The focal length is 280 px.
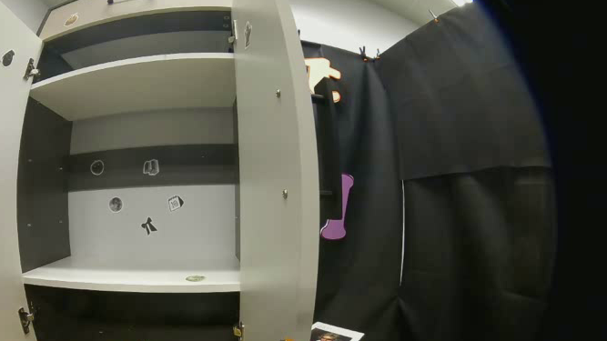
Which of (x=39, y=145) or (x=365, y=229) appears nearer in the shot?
(x=39, y=145)

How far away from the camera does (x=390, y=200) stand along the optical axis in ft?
4.20

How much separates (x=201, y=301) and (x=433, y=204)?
1.08 m

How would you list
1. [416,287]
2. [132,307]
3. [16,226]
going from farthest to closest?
1. [416,287]
2. [132,307]
3. [16,226]

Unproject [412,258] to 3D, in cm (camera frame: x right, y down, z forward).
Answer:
(56.3, 41.3, 119.5)

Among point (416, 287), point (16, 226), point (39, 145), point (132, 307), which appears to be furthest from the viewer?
point (416, 287)

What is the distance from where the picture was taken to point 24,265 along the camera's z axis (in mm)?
302

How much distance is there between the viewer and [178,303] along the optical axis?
1.912 ft

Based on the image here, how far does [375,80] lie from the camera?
4.639ft

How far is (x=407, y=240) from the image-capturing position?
1.25 metres

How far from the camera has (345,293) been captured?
111.4 centimetres

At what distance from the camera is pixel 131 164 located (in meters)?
0.62

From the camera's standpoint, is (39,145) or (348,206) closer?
(39,145)

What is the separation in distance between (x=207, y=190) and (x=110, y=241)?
0.30 metres

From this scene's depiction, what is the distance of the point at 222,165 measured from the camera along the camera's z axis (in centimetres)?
69.6

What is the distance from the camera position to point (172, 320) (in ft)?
1.85

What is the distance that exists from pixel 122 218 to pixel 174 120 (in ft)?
1.10

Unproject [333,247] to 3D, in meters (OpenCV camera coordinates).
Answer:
(0.135, 0.355, 1.121)

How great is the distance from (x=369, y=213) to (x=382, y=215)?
7.7 cm

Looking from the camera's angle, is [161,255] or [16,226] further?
[161,255]

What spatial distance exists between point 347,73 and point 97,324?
5.261ft

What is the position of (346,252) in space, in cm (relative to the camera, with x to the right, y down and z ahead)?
(19.8, 38.2, 114.4)

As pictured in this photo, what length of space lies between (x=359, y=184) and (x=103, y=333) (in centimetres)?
115.6
